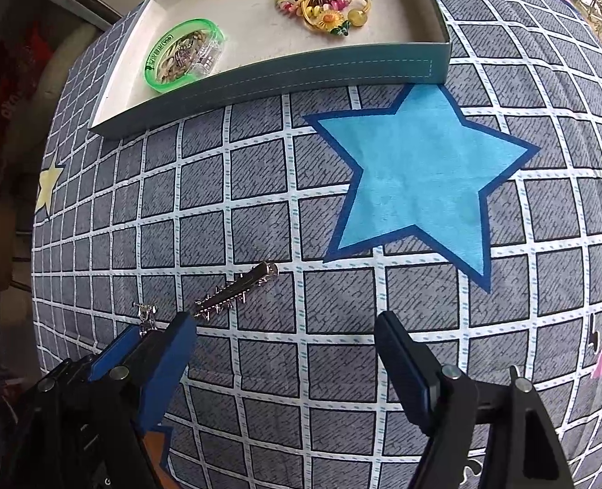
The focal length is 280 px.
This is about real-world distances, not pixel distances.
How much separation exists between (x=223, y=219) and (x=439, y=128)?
0.449 ft

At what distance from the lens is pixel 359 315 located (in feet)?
0.445

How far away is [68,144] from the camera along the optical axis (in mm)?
265

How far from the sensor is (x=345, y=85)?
5.80 inches

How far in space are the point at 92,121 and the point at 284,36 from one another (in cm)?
18.9

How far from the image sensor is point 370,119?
0.141 meters

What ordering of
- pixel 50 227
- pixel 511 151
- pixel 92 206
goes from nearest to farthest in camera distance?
pixel 511 151
pixel 92 206
pixel 50 227

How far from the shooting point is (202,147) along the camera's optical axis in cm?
17.7

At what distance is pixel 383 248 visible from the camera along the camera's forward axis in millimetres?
135

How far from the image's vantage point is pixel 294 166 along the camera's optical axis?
0.505ft

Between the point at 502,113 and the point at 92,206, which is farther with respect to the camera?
the point at 92,206

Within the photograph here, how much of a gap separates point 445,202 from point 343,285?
0.067 metres

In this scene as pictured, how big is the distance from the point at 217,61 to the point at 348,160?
5.47 inches

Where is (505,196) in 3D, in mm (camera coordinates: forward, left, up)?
(115, -107, 24)

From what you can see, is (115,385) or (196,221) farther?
(196,221)

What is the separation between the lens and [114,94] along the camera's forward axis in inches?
8.05

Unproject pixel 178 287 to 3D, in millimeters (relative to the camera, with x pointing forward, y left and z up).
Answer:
(174, 82, -29)

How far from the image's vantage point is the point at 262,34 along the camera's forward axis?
0.551 feet

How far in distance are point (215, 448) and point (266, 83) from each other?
249 mm

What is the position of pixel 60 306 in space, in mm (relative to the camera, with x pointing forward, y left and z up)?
(238, 289, -77)

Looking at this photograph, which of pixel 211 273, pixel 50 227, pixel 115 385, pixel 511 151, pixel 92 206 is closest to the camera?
pixel 115 385

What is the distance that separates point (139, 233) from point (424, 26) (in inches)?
10.04

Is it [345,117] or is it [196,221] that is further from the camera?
[196,221]
